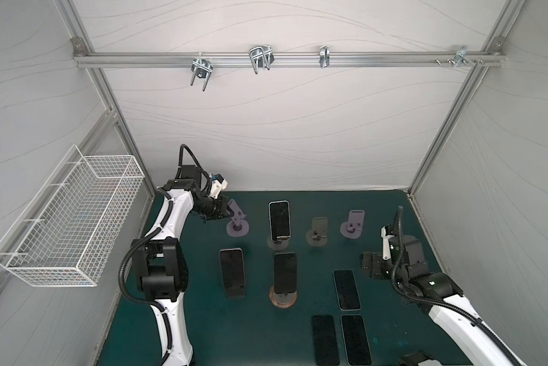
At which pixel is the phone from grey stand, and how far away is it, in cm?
(354, 332), 84.2 cm
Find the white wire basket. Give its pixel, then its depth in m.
(66, 234), 0.697 m
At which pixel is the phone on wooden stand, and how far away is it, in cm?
(285, 263), 82.5 cm
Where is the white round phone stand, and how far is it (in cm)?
(279, 244), 106.5 cm
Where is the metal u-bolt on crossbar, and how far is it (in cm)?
(260, 56), 79.4 cm
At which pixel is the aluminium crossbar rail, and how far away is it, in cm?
(82, 59), 79.1 cm
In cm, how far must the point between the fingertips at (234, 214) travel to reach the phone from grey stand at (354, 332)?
53.8
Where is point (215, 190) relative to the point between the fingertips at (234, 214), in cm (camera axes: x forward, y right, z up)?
-6.1, -5.3, 7.8
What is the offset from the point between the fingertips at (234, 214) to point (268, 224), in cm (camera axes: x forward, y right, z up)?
3.9, 11.5, -3.5
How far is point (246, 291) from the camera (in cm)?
93.9
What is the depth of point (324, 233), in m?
1.037
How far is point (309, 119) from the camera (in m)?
1.012
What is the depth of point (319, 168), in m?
1.142
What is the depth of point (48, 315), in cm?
67.8
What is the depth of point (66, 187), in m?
0.713
